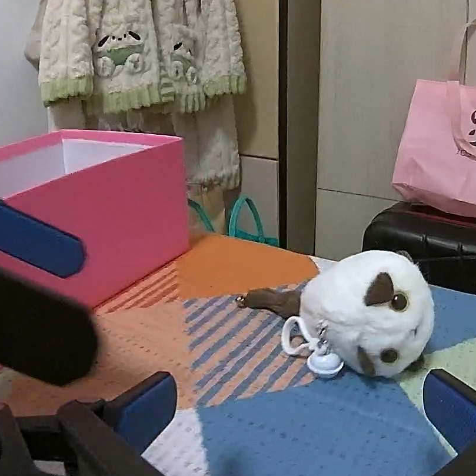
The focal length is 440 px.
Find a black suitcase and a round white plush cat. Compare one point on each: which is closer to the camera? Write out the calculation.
Black suitcase: pixel (452, 248), depth: about 80.4 cm
Round white plush cat: pixel (375, 313), depth: about 23.1 cm
Comparison: 23.1 < 80.4
Closer: round white plush cat
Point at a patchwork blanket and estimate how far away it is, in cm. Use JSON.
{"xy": [304, 436], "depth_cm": 21.9}
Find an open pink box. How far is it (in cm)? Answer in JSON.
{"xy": [116, 200], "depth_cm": 31.6}
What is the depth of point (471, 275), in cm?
79.4
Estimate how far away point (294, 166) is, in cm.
129.1
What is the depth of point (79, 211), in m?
0.286
